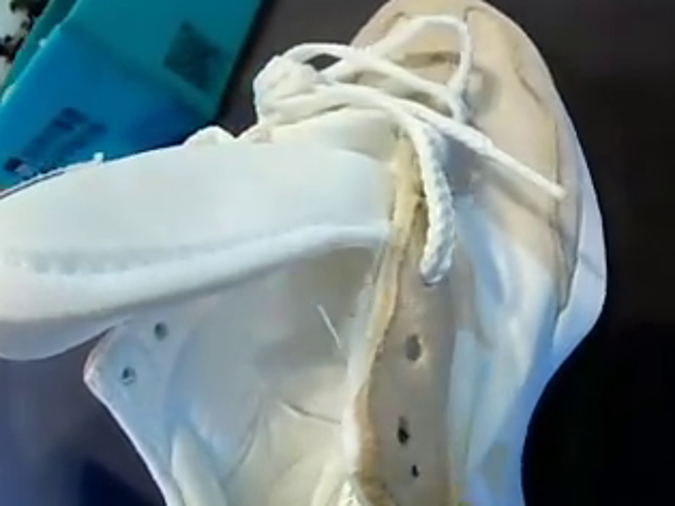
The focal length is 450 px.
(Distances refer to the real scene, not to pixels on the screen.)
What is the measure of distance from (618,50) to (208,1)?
0.278 meters

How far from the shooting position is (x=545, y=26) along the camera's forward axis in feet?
0.642

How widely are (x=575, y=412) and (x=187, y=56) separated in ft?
1.033

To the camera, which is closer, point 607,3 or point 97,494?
point 607,3

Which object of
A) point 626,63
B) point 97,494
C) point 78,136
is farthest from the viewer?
point 78,136

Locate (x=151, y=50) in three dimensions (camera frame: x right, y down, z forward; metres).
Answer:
(-0.128, -0.136, 0.261)

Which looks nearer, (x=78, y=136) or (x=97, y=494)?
(x=97, y=494)

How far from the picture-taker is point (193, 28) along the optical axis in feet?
0.952

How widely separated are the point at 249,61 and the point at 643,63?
0.874ft

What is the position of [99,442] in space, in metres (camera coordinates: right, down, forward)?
(-0.199, 0.136, 0.303)

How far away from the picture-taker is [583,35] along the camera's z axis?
182mm

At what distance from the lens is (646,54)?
0.531 ft

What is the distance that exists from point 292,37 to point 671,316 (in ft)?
0.967

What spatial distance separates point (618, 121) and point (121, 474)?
37.3cm

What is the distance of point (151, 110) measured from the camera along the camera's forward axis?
298 millimetres

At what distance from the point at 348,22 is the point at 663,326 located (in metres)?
0.258

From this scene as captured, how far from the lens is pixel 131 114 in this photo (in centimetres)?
30.3

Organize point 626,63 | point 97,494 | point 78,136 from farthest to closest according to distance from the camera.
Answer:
1. point 78,136
2. point 97,494
3. point 626,63

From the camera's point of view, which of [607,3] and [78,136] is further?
[78,136]

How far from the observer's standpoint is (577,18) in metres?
0.188

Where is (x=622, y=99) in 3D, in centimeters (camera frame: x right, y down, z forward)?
(11.9, -7.4, 16.2)

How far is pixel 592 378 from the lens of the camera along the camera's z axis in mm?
138

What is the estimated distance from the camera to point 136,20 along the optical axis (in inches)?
9.72
